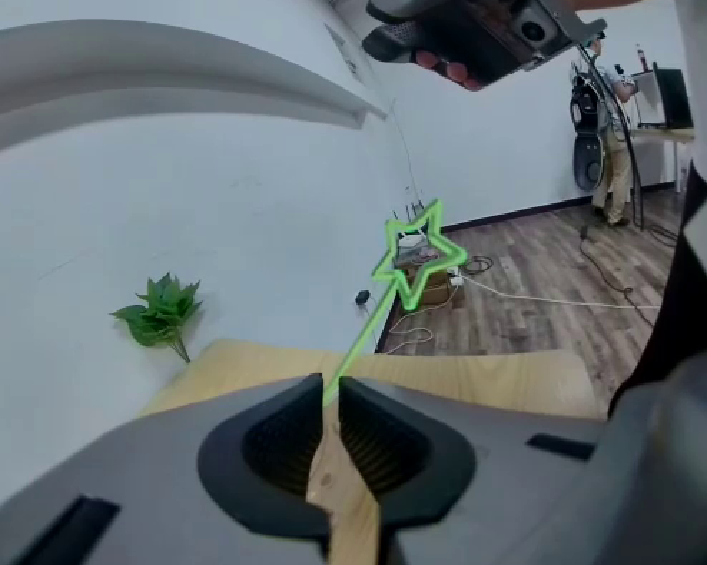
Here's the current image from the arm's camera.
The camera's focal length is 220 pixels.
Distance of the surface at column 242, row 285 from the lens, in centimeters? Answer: 54.3
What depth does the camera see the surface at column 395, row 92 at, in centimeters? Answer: 188.3
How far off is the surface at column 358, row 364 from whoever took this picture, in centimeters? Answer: 26.1
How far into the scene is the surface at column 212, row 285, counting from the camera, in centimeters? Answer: 46.6
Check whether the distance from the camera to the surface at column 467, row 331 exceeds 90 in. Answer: No.
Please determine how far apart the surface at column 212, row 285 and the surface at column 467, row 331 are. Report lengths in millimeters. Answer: 1318
